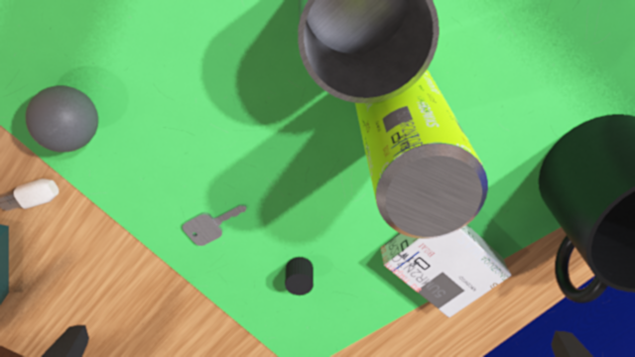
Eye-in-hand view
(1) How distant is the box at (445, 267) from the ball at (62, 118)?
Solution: approx. 11.3 in
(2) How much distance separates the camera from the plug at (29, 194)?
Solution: approx. 15.6 in
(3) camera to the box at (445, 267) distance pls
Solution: approx. 16.6 in
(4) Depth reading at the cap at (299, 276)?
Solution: approx. 16.7 in
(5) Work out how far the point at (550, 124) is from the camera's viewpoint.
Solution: approx. 15.3 in
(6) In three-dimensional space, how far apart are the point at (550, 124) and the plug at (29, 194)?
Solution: approx. 14.7 in
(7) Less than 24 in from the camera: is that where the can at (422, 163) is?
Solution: yes
